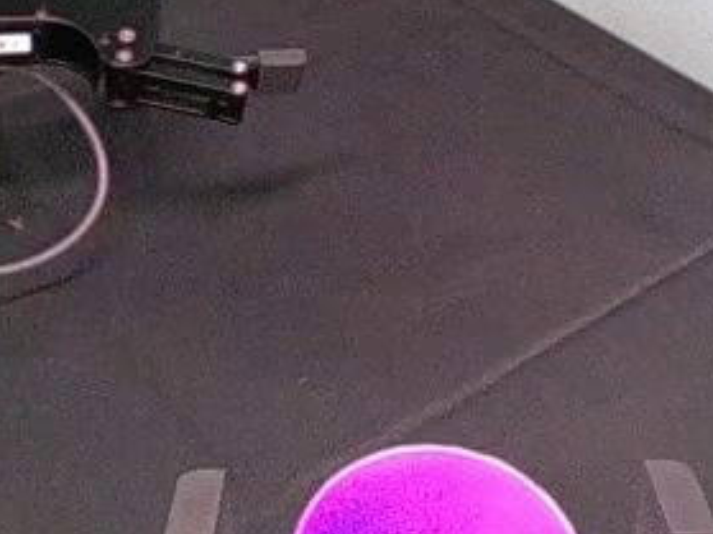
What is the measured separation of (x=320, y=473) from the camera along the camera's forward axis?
34.9cm

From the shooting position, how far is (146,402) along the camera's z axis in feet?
1.204

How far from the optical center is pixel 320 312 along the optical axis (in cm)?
40.6

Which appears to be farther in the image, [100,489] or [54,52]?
[54,52]

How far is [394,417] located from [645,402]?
95 millimetres

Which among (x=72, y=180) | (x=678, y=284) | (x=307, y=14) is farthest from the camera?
(x=307, y=14)

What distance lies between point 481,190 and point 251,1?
8.64 inches

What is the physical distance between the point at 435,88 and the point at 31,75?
214mm

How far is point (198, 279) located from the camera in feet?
1.365

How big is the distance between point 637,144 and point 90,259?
0.902ft

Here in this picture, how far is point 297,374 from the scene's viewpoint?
1.251ft

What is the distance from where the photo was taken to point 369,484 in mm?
240

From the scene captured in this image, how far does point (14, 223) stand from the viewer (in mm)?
435

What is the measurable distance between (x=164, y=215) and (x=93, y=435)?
12.2cm

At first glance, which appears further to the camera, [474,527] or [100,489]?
[100,489]

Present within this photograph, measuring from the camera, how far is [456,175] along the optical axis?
48.2cm

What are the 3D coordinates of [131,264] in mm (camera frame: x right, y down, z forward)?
(-93, -2, 420)

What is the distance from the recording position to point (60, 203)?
448mm

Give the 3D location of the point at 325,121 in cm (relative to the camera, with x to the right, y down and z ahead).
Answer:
(-1.6, -7.4, 50.8)

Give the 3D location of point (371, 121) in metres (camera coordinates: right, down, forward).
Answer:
(0.008, -0.075, 0.510)

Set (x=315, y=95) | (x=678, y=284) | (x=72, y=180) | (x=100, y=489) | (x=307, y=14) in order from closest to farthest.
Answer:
(x=100, y=489)
(x=678, y=284)
(x=72, y=180)
(x=315, y=95)
(x=307, y=14)

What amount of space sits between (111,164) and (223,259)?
8.7 centimetres
